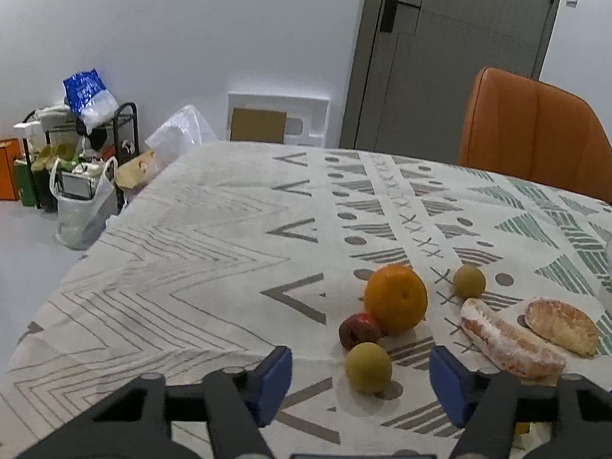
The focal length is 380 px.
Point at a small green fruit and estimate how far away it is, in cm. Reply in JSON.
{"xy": [369, 367], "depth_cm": 19.6}
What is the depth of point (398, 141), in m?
1.70
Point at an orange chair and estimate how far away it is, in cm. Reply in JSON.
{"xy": [538, 135], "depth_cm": 78.4}
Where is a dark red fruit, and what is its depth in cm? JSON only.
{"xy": [359, 332], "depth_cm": 21.8}
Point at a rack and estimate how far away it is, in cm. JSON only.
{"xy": [131, 128], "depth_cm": 146.1}
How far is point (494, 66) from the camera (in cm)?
150.7
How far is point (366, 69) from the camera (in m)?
1.49
